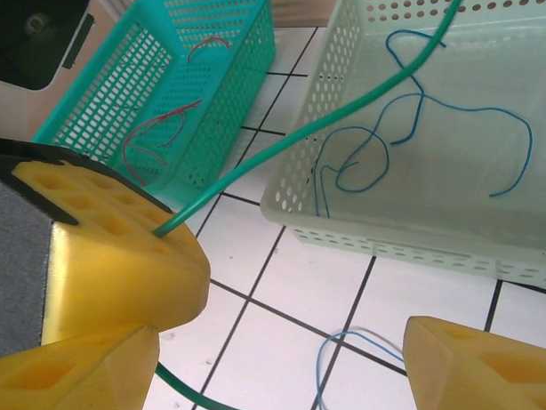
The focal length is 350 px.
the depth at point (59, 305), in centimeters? 7.8
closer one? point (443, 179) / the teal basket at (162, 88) point (443, 179)
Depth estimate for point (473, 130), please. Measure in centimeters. 35.2
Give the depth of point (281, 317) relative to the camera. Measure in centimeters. 33.1
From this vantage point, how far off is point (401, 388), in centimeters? 27.1
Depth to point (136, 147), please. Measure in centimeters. 52.7
